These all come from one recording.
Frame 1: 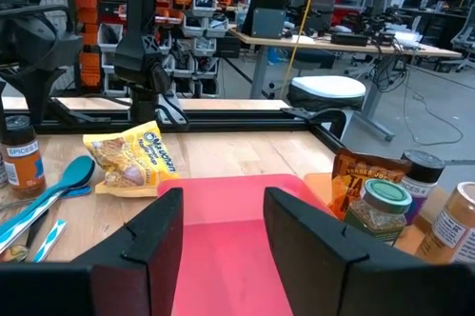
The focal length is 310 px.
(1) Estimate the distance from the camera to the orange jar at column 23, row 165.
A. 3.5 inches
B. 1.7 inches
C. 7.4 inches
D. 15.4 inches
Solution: D.
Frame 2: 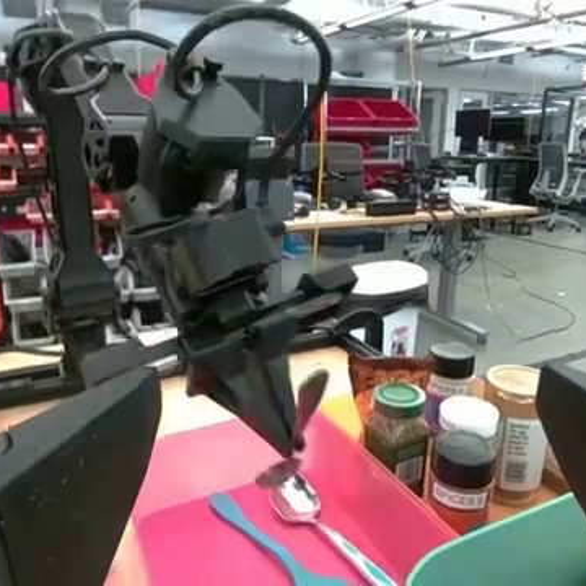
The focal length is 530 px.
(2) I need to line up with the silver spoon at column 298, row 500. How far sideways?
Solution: 0.4 inches to the left
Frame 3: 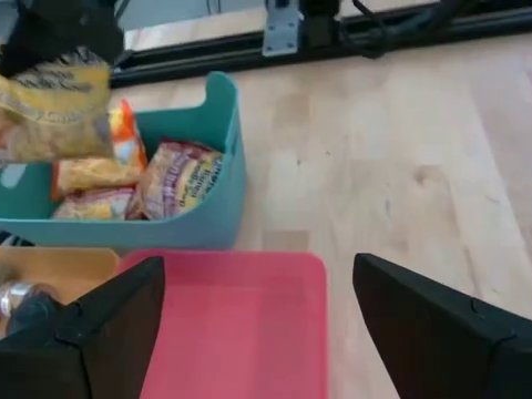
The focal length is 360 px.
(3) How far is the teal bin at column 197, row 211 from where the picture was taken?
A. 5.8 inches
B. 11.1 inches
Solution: B.
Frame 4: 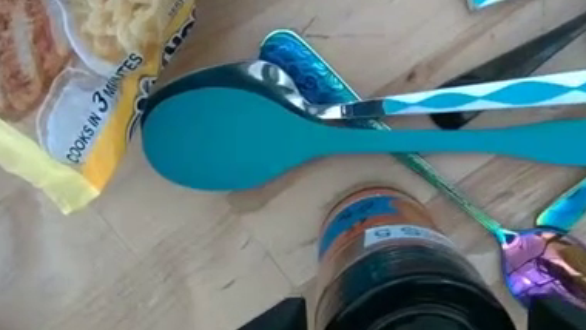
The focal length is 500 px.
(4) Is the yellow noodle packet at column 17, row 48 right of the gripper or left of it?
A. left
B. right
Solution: A.
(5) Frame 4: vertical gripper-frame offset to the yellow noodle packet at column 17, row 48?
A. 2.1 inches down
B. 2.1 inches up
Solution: B.
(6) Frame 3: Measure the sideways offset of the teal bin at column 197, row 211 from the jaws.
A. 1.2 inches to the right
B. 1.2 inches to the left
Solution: B.
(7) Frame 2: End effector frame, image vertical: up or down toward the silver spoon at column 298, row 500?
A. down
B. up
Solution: A.
